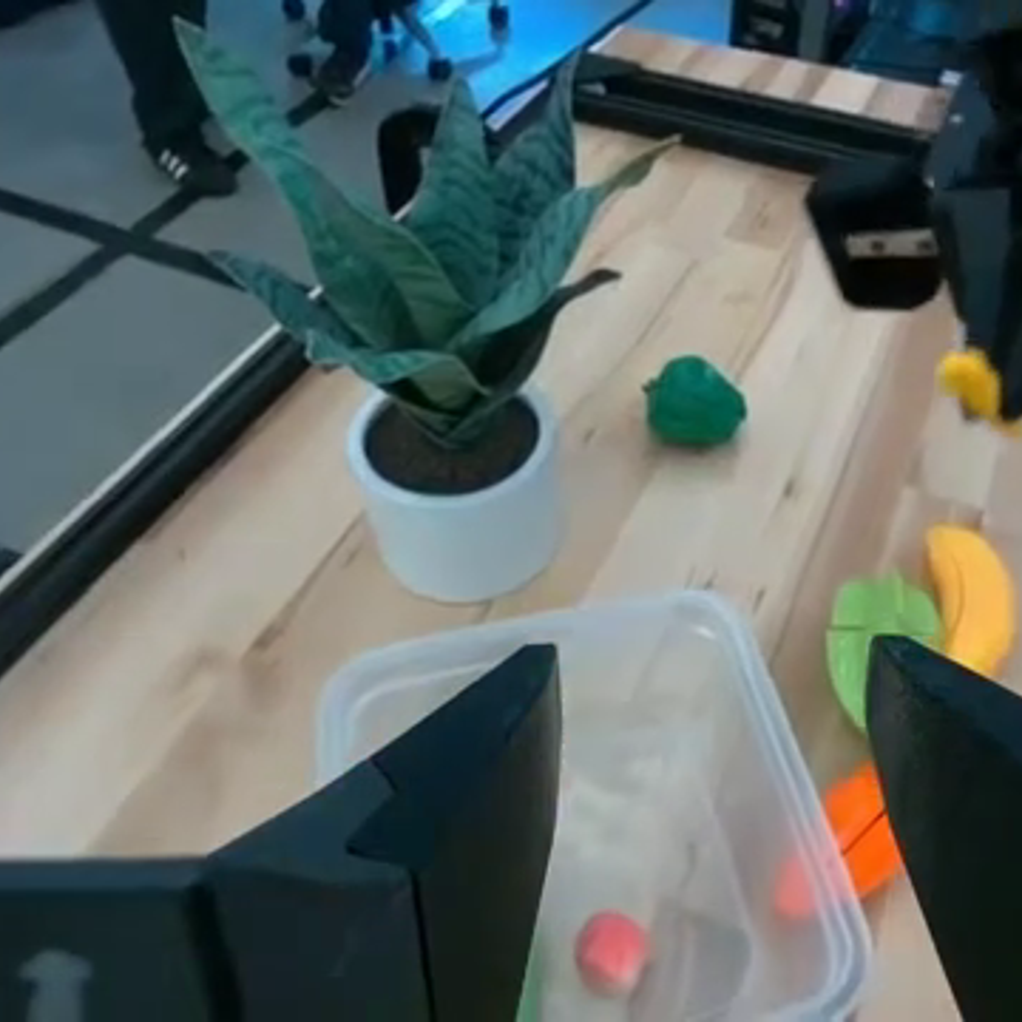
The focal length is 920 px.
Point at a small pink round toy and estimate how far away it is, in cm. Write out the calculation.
Pixel: (611, 938)
Edge pixels: (577, 953), (648, 953)
Apparent span = 648 - 577 = 71 px
Actual span: about 2.6 cm
Distance = focal length * actual span / apparent span = 920 * 2.6 / 71 = 33.7 cm
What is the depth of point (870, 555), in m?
0.481
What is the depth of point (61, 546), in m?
0.453
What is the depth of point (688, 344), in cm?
58.9
